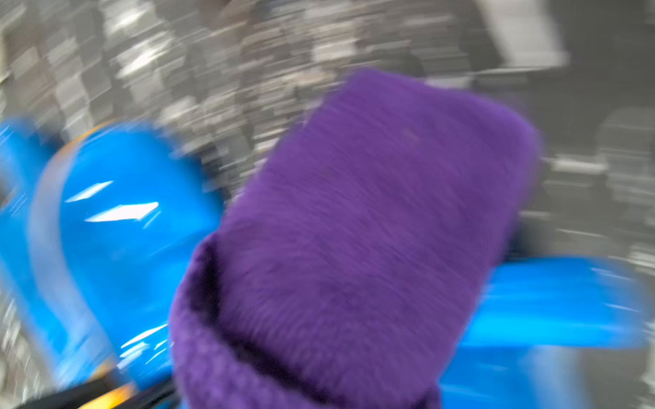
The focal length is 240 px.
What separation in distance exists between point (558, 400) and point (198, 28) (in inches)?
12.81

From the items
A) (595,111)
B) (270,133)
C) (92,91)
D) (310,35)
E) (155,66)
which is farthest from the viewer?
(92,91)

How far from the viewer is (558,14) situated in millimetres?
116

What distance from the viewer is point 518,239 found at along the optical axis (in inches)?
5.39

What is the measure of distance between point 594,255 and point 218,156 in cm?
24.1

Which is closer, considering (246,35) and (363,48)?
(363,48)

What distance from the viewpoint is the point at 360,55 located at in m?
0.145

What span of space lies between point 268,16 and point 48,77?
254mm

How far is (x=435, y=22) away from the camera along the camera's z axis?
13.1cm

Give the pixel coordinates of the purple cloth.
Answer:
(360, 251)

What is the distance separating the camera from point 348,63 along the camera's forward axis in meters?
0.148

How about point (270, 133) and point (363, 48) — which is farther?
point (270, 133)

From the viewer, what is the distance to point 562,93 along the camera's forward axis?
4.75 inches

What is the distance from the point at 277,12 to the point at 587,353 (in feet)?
0.859

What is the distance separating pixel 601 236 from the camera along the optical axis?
0.126 m

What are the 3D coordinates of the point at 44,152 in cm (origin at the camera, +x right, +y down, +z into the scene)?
(-28.5, -4.9, 23.6)

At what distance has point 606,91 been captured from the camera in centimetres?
11.6

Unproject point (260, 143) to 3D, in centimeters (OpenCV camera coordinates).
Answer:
(-5.0, -4.1, 17.7)
